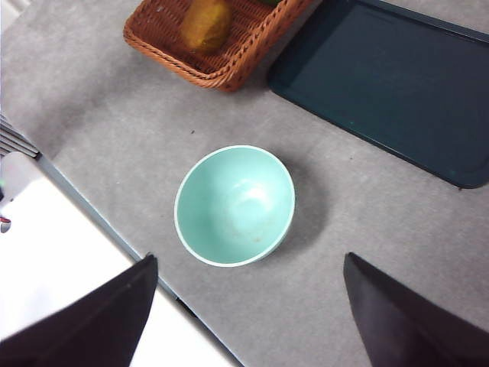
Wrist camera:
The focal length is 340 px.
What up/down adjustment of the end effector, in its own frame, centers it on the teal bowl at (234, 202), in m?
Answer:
Go 0.087 m down.
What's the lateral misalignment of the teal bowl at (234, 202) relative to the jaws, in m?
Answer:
Something like 0.018 m left.
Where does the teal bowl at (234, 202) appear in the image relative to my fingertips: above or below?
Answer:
In the image, the teal bowl at (234, 202) is above the fingertips.
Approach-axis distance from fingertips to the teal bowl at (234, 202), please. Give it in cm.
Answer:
24.5 cm ahead.
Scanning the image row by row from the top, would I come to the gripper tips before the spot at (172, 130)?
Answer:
No.
